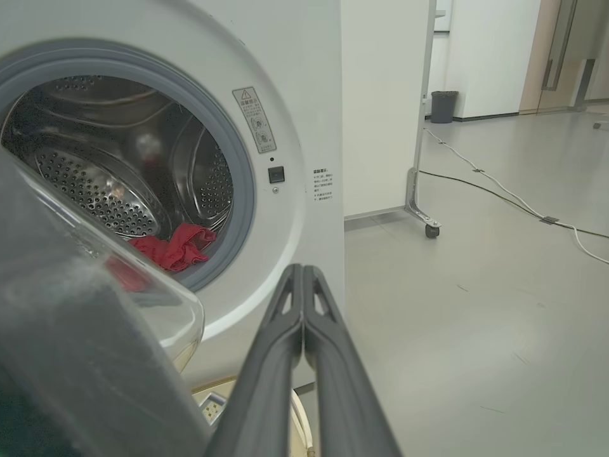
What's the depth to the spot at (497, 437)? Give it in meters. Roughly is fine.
Roughly 0.52 meters.
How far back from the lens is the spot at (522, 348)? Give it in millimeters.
It's roughly 687 millimeters from the lens.
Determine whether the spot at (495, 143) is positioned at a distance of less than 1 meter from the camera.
no
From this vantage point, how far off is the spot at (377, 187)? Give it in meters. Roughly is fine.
I'd estimate 1.20 meters.
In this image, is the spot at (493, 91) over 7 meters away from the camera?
no
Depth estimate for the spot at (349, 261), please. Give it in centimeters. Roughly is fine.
Looks like 106 centimeters.
